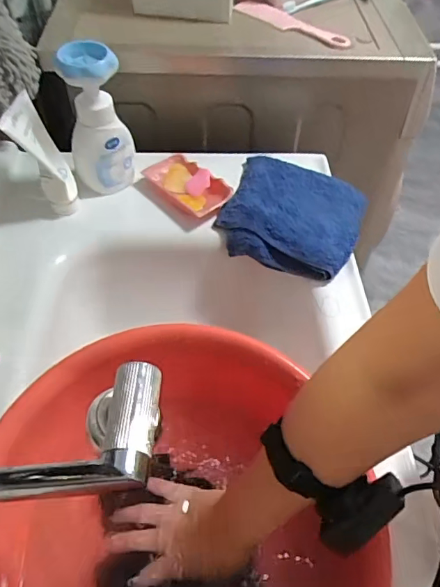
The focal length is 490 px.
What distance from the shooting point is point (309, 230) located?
2.127 feet

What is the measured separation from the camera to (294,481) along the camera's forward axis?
36.5 cm

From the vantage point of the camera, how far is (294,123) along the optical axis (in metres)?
0.826

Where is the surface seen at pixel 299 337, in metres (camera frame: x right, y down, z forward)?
(0.124, 0.068, 0.755)

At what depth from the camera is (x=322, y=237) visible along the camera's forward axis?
64.2 cm

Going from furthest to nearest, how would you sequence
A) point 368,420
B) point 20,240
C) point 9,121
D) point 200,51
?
point 200,51 > point 20,240 > point 9,121 > point 368,420

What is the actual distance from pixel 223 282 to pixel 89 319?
7.69 inches

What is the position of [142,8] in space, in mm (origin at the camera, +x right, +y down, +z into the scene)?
(-133, -490, 842)

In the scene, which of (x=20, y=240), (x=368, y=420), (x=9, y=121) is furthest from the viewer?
(x=20, y=240)

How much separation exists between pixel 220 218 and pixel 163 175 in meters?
0.118

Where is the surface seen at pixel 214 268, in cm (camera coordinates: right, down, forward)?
(-0.7, -3.5, 69.1)

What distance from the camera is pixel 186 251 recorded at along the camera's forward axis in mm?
675

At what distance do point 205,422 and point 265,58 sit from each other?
1.764 feet

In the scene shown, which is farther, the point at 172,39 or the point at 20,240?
the point at 172,39

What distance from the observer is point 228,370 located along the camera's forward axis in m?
0.486

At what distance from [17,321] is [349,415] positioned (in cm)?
48.4

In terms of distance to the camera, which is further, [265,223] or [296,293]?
[296,293]

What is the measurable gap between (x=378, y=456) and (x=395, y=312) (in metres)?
0.111

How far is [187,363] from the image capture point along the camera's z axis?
48.9 cm

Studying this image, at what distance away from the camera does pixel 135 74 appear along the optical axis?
2.388 ft

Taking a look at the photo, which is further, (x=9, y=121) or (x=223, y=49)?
(x=223, y=49)

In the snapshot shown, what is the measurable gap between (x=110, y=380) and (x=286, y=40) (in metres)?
0.587

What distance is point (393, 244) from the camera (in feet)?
5.732
